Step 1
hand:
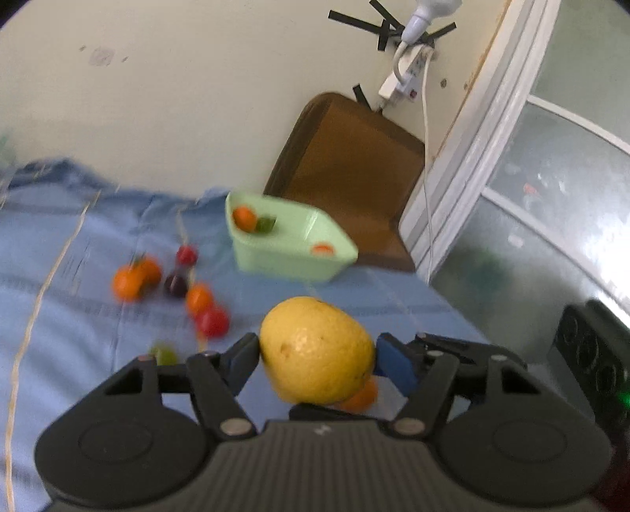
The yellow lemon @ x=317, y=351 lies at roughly 12.1 centimetres from the camera.
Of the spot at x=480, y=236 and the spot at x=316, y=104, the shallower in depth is the spot at x=316, y=104.
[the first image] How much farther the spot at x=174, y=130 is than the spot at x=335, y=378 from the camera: 25.2 centimetres.
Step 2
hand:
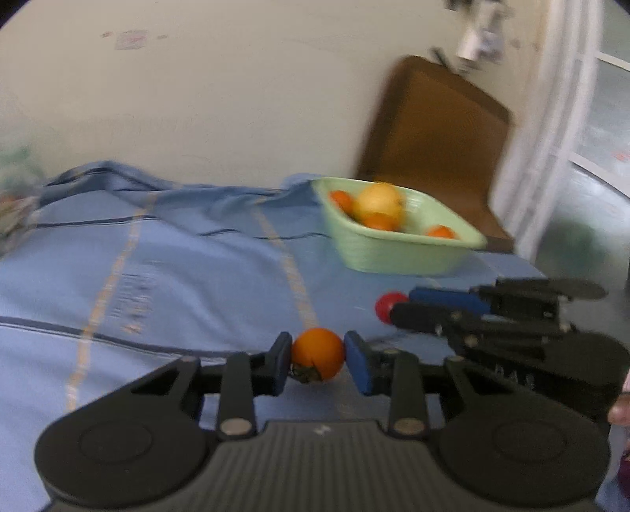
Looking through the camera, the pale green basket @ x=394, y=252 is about 27.1 centimetres away.
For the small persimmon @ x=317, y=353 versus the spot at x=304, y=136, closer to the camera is the small persimmon @ x=317, y=353.
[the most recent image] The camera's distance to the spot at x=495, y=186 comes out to 60.2 centimetres.
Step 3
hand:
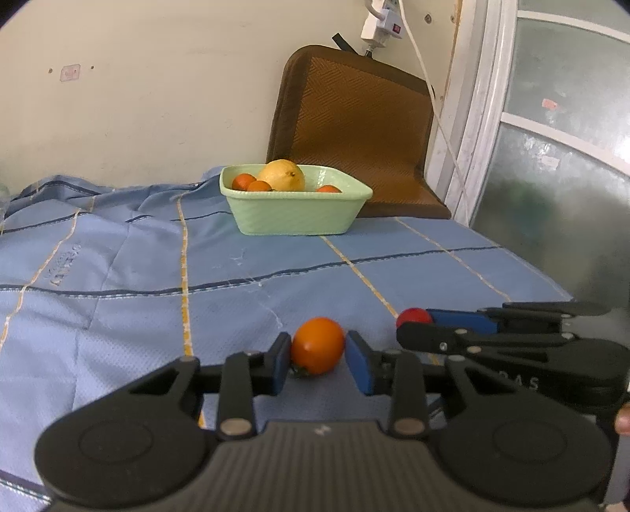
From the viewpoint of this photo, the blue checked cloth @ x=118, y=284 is 19.4 centimetres away.
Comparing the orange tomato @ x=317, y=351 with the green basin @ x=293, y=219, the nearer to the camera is the orange tomato.
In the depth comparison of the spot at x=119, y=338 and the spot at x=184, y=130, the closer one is the spot at x=119, y=338.
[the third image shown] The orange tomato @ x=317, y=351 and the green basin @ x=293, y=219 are 19.4 centimetres apart.
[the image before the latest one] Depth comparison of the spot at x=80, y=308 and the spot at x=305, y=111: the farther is the spot at x=305, y=111.
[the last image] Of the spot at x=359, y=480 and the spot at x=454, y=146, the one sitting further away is the spot at x=454, y=146.
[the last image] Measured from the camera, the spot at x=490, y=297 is 28.0 centimetres away.
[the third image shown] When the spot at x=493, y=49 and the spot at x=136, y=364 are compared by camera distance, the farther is the spot at x=493, y=49.
